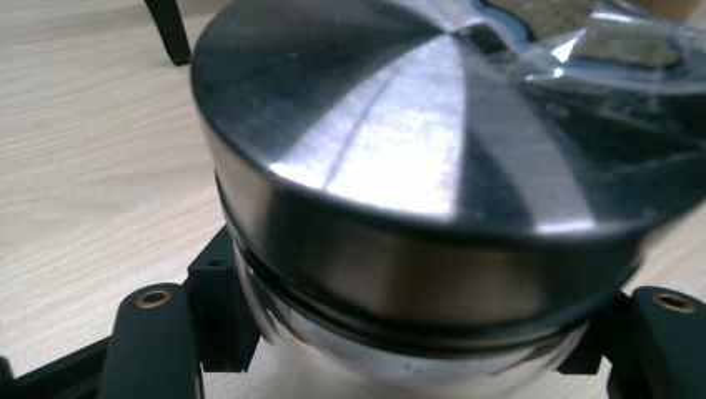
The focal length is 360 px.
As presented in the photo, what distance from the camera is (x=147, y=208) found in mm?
157

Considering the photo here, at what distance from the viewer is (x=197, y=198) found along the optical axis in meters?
0.162

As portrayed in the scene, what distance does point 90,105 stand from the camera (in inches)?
8.06

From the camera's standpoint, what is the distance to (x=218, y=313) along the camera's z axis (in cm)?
7.4

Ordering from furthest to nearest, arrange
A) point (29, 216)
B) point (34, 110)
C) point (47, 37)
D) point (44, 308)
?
1. point (47, 37)
2. point (34, 110)
3. point (29, 216)
4. point (44, 308)

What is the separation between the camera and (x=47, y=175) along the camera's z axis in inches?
6.57

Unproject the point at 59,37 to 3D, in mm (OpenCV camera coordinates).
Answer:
(-211, -117, 258)

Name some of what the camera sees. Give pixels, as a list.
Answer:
- steel-lidded jar (417, 190)

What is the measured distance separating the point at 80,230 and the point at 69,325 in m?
0.042

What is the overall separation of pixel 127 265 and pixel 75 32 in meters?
0.228

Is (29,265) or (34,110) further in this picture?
(34,110)

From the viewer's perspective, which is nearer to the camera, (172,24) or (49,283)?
(49,283)

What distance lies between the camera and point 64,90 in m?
0.214

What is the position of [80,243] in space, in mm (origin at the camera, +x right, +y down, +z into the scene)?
(-108, 18, 143)

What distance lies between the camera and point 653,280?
0.144 meters

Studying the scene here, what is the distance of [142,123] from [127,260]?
90 mm

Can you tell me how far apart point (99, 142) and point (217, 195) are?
0.078m

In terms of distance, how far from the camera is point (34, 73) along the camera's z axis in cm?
22.5
